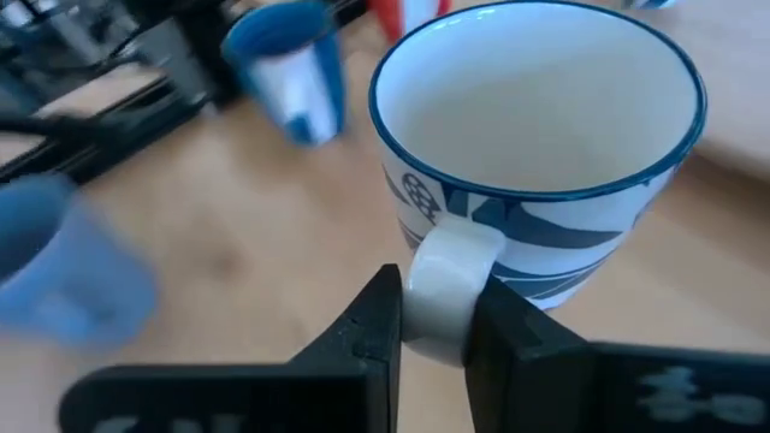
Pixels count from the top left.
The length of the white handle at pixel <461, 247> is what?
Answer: Somewhere around 3.3 centimeters.
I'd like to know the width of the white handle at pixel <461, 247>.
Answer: 1.6 centimeters or so.
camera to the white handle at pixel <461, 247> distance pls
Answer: Approximately 9.1 centimeters.
